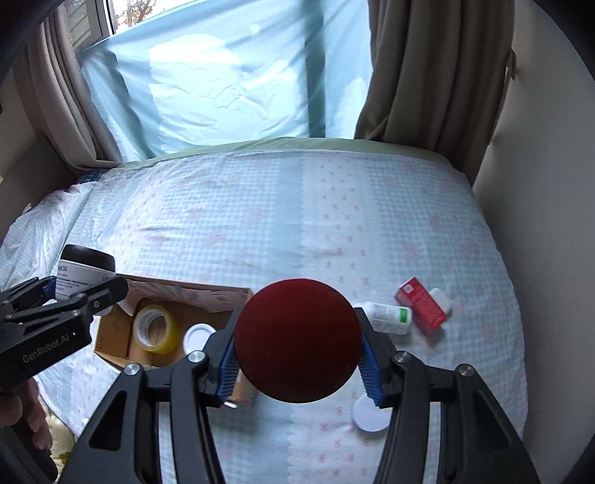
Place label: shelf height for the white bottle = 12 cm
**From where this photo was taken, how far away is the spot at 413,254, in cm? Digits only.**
44

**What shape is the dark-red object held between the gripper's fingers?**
Round, like a disc

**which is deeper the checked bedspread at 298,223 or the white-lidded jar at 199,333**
checked bedspread

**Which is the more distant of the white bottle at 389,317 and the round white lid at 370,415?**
white bottle

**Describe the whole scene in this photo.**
A black two-fingered gripper holds a round dark-red object above a bed with a pale blue and white patterned cover. An open cardboard box with a roll of tape in it, a white bottle and a small red box lie on the bed. Behind the bed is a window with a light blue cloth across it and grey-brown curtains at the sides.

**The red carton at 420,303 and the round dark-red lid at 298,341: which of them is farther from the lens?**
red carton

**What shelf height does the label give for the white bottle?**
The label gives a shelf height of 12 cm.

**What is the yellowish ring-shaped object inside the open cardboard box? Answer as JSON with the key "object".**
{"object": "roll of tape"}

